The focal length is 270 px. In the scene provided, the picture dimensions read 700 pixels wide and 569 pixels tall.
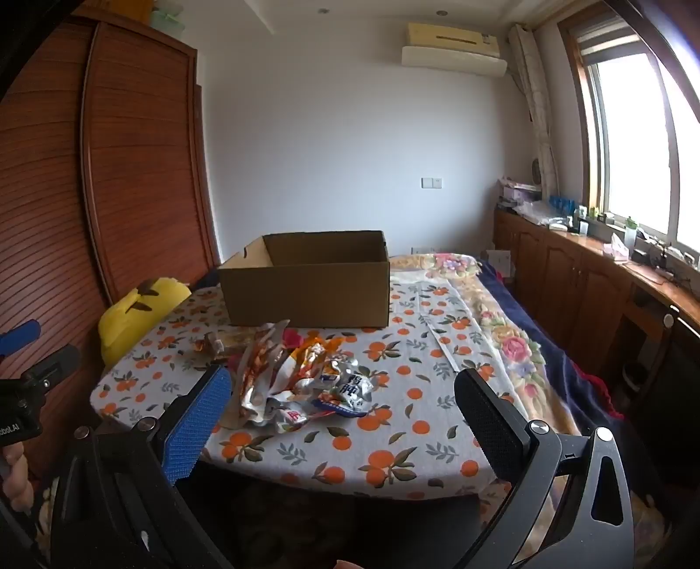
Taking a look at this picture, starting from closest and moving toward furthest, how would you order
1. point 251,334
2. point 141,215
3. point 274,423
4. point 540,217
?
point 274,423
point 251,334
point 141,215
point 540,217

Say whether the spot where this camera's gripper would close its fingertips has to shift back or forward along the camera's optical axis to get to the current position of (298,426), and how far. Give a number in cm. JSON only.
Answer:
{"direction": "forward", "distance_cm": 14.8}

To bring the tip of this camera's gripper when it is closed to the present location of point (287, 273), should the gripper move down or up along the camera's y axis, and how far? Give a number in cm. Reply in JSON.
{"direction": "up", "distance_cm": 6.3}

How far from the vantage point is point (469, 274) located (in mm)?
1303

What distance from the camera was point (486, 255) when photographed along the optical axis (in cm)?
200.3

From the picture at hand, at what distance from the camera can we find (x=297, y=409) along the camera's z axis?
11.82 inches

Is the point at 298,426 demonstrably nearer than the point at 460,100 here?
Yes

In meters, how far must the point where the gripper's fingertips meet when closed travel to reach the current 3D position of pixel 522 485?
0.099

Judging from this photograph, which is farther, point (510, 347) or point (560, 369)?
point (510, 347)

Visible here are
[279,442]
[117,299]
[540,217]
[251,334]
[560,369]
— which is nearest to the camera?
[279,442]

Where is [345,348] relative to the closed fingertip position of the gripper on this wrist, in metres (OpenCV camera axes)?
(0.003, 0.058, 0.298)

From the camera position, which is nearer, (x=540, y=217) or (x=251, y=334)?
(x=251, y=334)

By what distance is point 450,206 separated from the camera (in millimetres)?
2091

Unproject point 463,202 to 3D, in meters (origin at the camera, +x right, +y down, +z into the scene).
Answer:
(1.026, -0.747, 2.060)

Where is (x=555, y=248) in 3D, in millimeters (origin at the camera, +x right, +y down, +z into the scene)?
(1275, -245, 1235)

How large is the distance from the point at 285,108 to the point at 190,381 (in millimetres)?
2224

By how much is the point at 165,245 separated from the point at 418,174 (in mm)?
1885

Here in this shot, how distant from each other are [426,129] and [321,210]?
113.0cm

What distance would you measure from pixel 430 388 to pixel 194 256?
50.58 inches

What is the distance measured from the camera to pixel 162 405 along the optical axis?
30.2cm

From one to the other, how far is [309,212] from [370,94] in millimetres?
1148

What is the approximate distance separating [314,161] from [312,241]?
167.1 centimetres

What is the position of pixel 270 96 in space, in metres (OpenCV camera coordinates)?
(-0.616, -1.630, 1.787)

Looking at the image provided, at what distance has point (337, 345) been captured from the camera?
411 mm

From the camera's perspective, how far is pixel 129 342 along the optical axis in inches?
22.74

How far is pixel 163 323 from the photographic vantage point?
515 millimetres

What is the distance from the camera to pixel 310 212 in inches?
87.49
